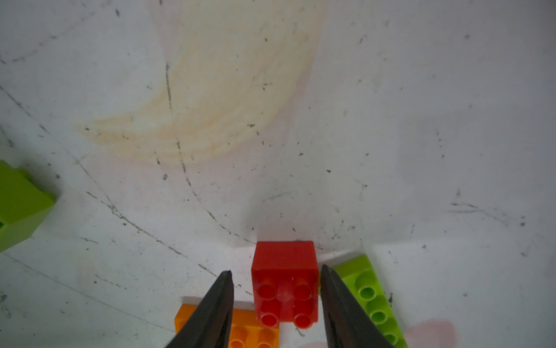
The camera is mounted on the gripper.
Prompt: I'd like to know the width of the red square brick at (284,289). (in inches)
Response: 1.2 inches

